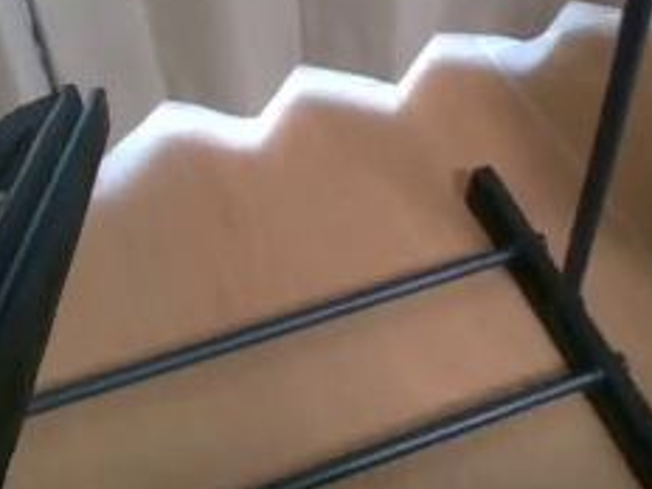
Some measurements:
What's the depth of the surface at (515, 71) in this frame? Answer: 124.5 cm
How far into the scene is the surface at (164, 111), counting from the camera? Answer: 115.2 cm
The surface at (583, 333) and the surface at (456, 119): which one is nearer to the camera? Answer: the surface at (583, 333)
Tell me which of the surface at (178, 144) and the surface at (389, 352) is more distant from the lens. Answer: the surface at (178, 144)
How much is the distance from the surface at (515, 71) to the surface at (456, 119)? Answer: 13.0 cm
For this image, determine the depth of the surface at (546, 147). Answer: 114.6 cm
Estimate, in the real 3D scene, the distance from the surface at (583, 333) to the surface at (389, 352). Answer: 19.5 cm
